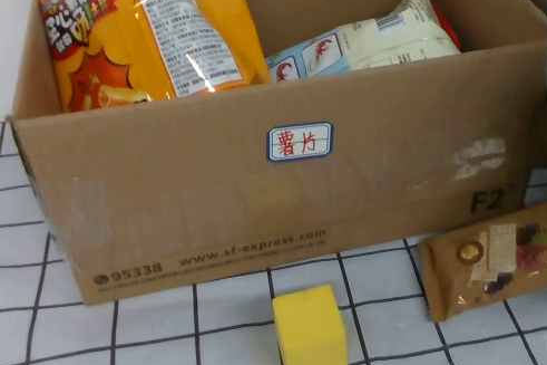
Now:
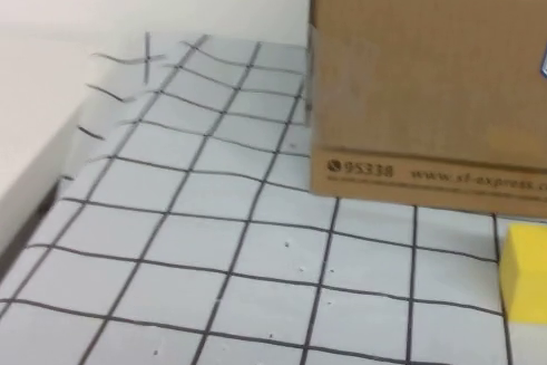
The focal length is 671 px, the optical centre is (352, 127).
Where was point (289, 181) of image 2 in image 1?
[62, 297]
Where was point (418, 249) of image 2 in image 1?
[201, 335]
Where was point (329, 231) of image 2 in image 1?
[111, 347]
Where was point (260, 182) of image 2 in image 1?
[32, 310]
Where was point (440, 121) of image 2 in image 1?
[191, 218]
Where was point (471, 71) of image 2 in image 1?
[205, 175]
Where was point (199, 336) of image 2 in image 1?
out of view
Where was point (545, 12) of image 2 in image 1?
[254, 115]
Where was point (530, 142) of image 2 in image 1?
[279, 210]
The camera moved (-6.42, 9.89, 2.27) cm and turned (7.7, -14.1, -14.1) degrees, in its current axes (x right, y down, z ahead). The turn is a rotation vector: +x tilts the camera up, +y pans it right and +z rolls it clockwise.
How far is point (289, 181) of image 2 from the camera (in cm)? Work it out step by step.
In image 1: (62, 297)
Lens distortion: small
Without the rotation = (62, 297) rotated by (-7.7, 14.1, 14.1) degrees = (193, 324)
Disparity in y = 324 - 181 = 143 px
Pixels from centre = 324 - 127 = 197 px
Depth = (focal length * move down - pixels from centre * move ahead) / disparity = (671 * 9.89 - 197 * 2.27) / 143 = (6636.19 - 447.19) / 143 = 6189 / 143 = 43.3 cm
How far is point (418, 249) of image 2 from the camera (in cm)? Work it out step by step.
In image 1: (201, 335)
Lens distortion: small
Without the rotation = (201, 335) rotated by (-7.7, 14.1, 14.1) degrees = (306, 405)
Disparity in y = 405 - 249 = 156 px
Pixels from centre = 405 - 127 = 278 px
Depth = (focal length * move down - pixels from centre * move ahead) / disparity = (671 * 9.89 - 278 * 2.27) / 156 = (6636.19 - 631.06) / 156 = 6005.13 / 156 = 38.5 cm
